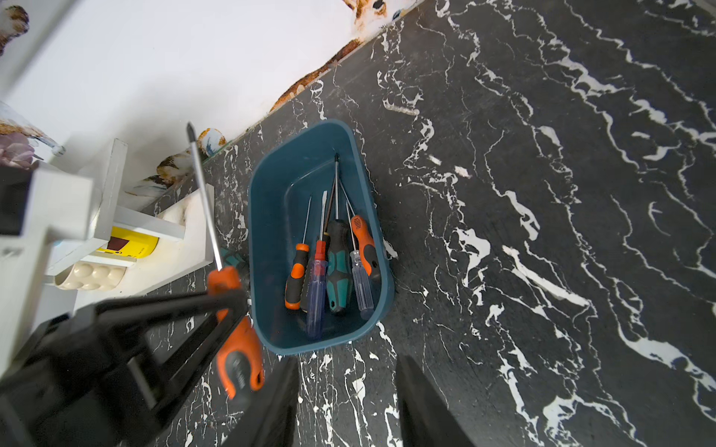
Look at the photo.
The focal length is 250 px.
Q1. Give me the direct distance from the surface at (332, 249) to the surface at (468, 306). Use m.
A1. Roughly 0.157 m.

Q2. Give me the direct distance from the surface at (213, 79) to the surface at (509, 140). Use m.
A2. Roughly 0.479 m.

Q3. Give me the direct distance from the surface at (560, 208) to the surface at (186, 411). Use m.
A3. Roughly 0.545 m.

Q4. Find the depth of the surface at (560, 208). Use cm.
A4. Roughly 23.7 cm.

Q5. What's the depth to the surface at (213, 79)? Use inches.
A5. Roughly 17.7 in.

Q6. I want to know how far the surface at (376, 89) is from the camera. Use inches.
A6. Roughly 15.0 in.

